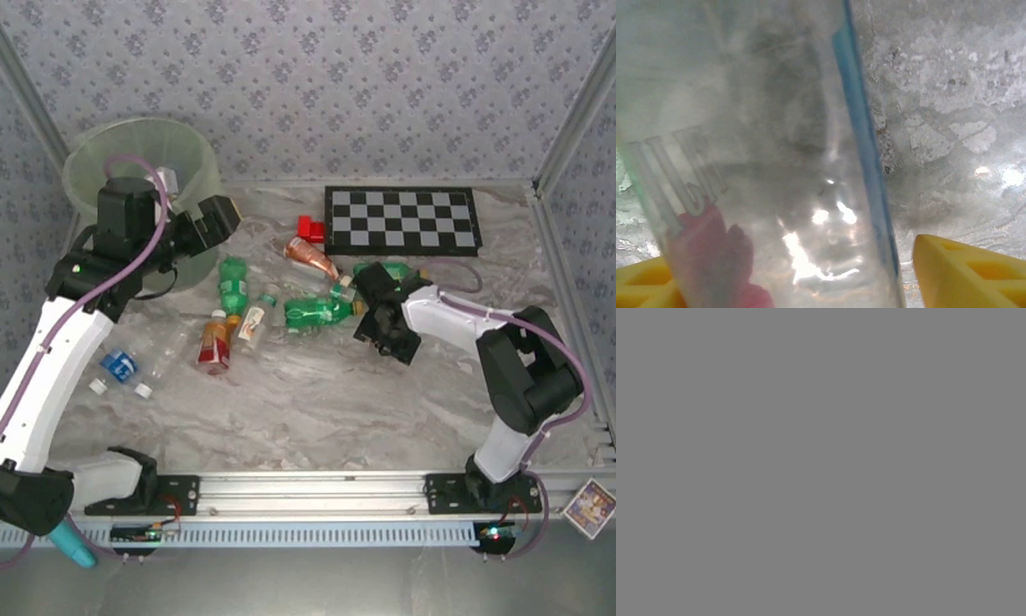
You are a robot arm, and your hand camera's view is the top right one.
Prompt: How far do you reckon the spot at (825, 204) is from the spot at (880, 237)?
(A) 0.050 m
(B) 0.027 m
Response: B

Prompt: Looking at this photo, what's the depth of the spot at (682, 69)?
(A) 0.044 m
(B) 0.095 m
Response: B

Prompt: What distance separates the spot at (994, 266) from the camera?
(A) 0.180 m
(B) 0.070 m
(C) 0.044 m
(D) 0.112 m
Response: B

